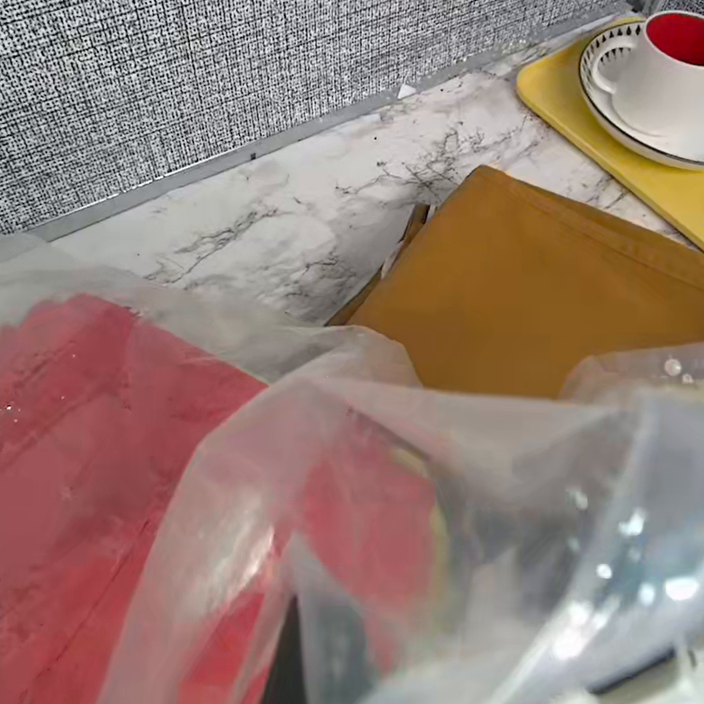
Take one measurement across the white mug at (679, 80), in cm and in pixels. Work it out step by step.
Physical size ≈ 8.9 cm
Edge pixels: (641, 33), (702, 109)
Apparent size = √((702 − 641)² + (109 − 33)²) = 97 px
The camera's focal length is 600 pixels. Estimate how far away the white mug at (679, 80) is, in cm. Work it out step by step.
Distance from the camera = focal length × physical size ÷ apparent size = 600 × 8.9 ÷ 97 = 55.1 cm
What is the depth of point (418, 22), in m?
0.639
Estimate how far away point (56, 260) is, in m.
0.497
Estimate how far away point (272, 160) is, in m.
0.588
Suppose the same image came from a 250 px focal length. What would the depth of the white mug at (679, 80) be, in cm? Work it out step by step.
Distance from the camera = focal length × physical size ÷ apparent size = 250 × 8.9 ÷ 97 = 22.9 cm
